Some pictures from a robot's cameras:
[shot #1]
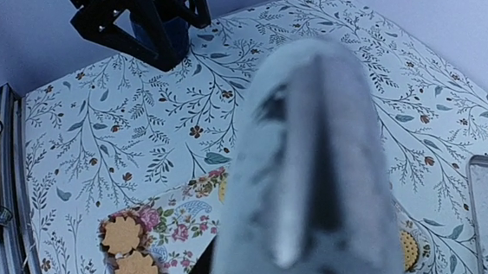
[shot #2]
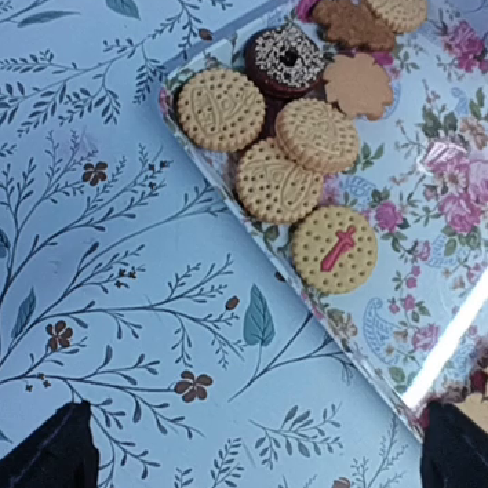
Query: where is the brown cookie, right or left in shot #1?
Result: left
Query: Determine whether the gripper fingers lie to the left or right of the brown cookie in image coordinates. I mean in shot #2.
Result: left
